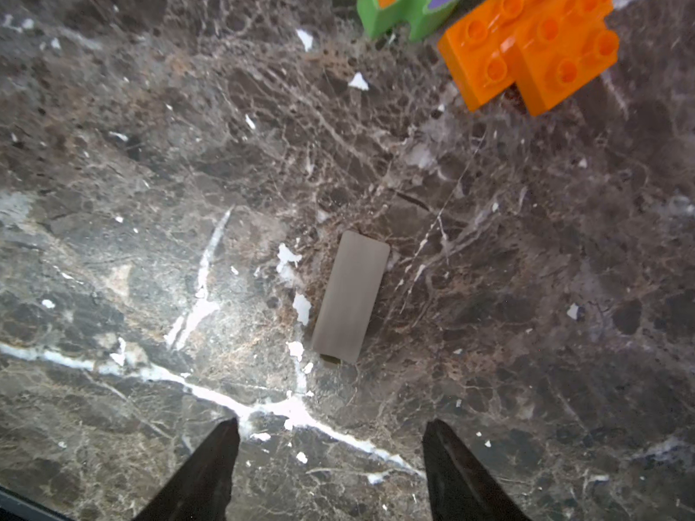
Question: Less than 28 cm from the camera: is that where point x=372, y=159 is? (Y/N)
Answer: Y.

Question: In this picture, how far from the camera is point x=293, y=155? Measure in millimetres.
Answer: 133

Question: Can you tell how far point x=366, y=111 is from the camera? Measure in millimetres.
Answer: 134

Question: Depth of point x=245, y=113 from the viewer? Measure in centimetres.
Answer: 12.9

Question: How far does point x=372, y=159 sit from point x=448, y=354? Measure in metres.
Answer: 0.098

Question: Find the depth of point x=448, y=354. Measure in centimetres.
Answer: 15.3

